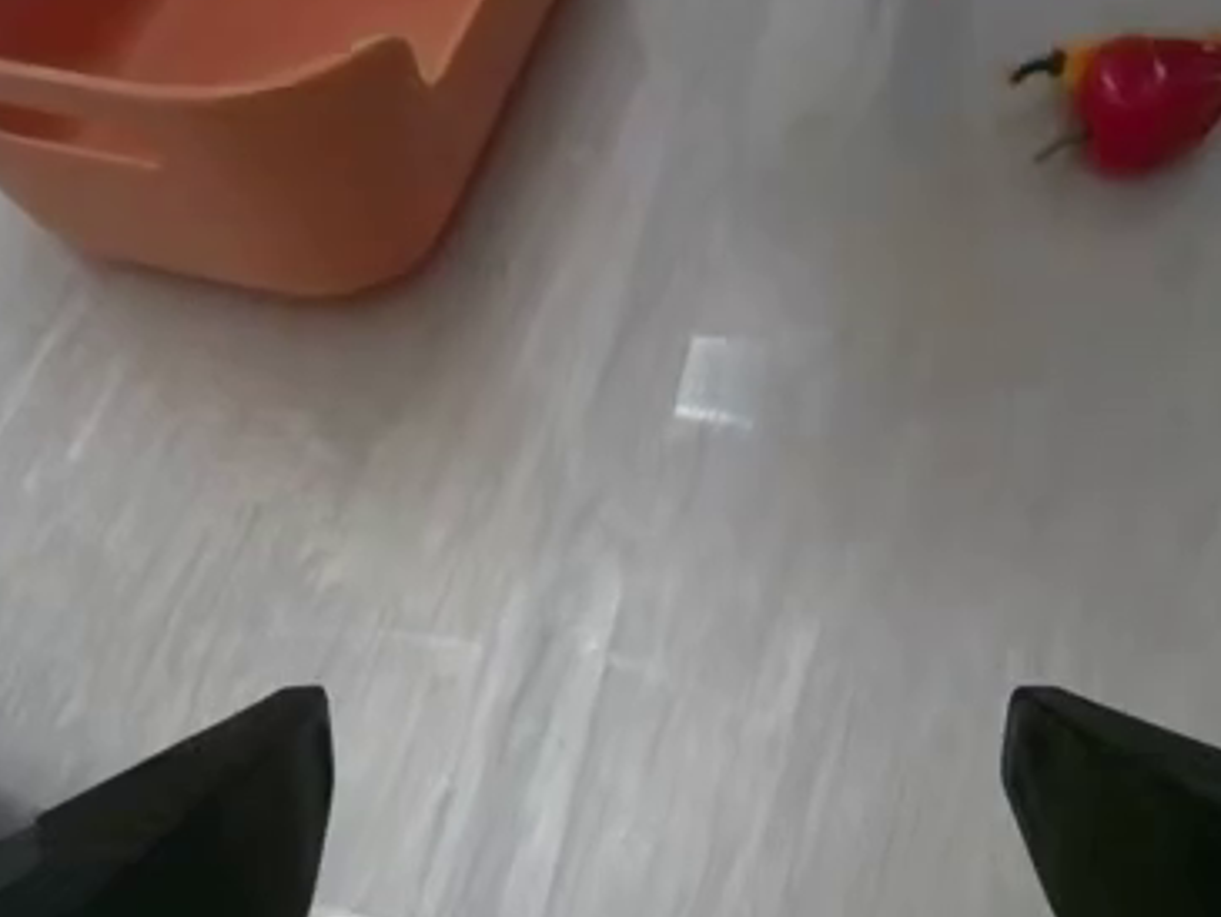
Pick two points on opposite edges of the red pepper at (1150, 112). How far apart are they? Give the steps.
Actual span ≈ 3.0 cm
Edge pixels: (1136, 36), (1160, 164)
Span in the image = √((1160 - 1136)² + (164 - 36)²) = 130 px
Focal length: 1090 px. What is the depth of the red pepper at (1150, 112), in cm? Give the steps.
Distance = focal length × actual span / span in the image = 1090 × 3.0 / 130 = 25.2 cm
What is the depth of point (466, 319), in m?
0.267
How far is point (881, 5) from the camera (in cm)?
29.4
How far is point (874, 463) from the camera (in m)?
0.238
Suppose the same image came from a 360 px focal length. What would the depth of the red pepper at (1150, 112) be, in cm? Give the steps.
Distance = focal length × actual span / span in the image = 360 × 3.0 / 130 = 8.3 cm
